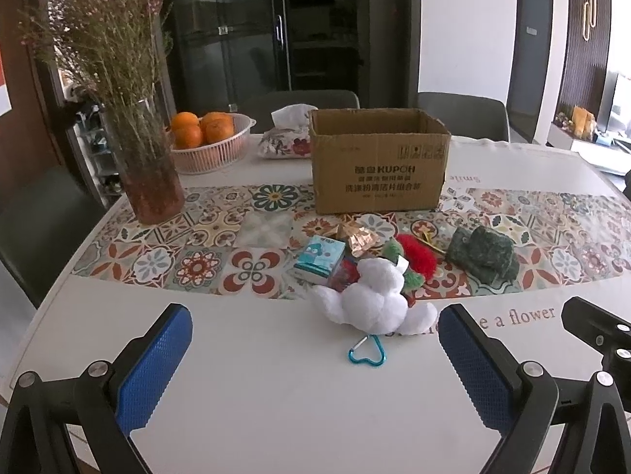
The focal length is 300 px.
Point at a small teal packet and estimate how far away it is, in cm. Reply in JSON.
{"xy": [319, 258], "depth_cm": 41.9}
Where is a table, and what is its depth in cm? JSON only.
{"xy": [269, 415], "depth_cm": 27.2}
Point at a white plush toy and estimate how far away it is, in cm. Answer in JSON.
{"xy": [375, 302], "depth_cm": 32.1}
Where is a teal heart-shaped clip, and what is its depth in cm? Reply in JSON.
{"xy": [367, 352], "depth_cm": 33.0}
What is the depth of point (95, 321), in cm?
35.8
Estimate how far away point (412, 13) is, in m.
1.229
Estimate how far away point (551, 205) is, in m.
0.538
